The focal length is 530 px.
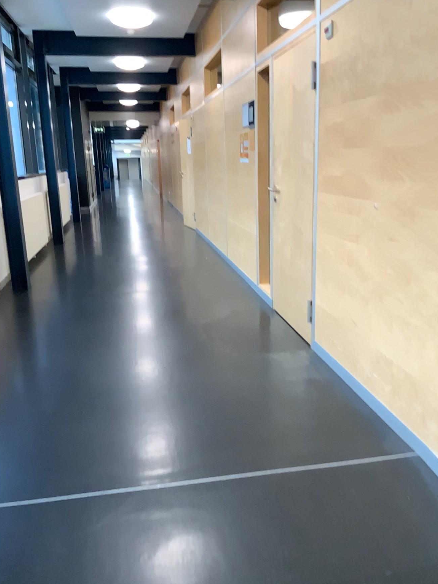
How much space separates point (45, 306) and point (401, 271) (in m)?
3.43

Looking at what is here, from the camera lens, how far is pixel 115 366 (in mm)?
3478

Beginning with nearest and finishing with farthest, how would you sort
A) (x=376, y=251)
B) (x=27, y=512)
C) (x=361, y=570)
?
1. (x=361, y=570)
2. (x=27, y=512)
3. (x=376, y=251)

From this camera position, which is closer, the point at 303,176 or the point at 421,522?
the point at 421,522

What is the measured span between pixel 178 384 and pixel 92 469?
94 cm

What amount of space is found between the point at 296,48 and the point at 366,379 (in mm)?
2444

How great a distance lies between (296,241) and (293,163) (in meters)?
0.57

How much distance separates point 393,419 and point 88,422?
1.52 metres

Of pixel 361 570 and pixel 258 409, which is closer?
pixel 361 570

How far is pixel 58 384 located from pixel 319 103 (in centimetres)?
236

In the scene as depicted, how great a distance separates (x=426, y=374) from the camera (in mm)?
2243

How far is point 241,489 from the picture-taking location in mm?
2158

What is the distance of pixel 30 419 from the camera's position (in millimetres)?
2775

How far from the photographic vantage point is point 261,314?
4636 mm

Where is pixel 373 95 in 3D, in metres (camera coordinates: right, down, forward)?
(0.74, -0.94, 2.53)

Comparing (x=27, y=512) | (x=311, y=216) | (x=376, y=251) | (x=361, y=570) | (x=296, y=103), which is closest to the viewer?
(x=361, y=570)

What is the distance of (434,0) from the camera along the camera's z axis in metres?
2.01

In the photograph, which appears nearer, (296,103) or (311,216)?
(311,216)

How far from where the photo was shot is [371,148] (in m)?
2.60

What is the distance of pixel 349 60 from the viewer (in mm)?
2821

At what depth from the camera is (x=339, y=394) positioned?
9.87 feet

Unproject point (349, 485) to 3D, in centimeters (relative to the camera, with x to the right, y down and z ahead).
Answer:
(53, 79, 219)

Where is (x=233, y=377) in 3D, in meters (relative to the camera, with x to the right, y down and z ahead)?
(0.09, 0.52, 3.29)
